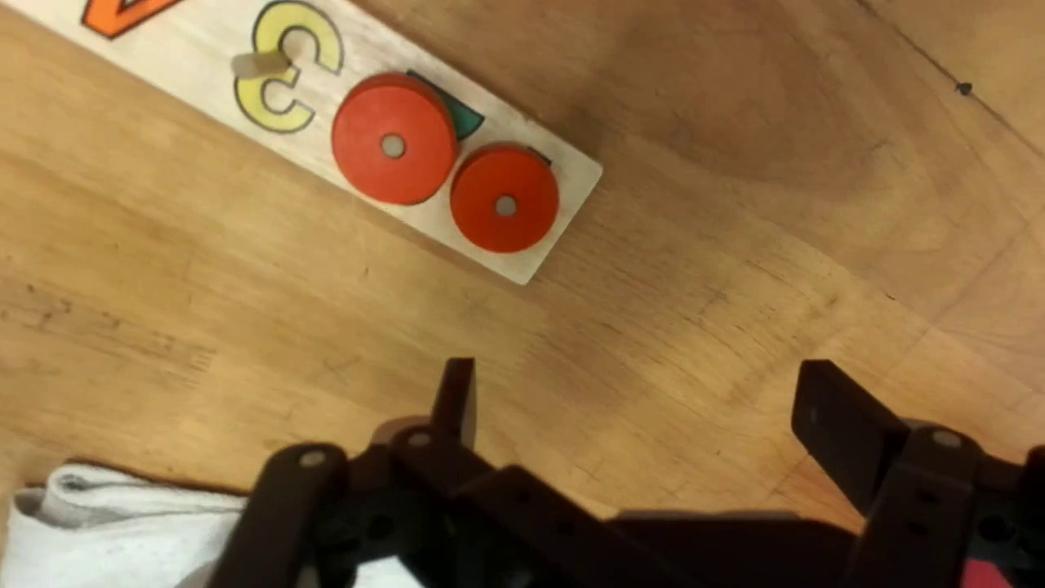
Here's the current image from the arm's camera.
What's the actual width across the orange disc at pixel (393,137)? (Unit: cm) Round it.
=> approximately 4cm
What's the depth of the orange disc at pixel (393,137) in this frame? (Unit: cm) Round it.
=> approximately 18cm
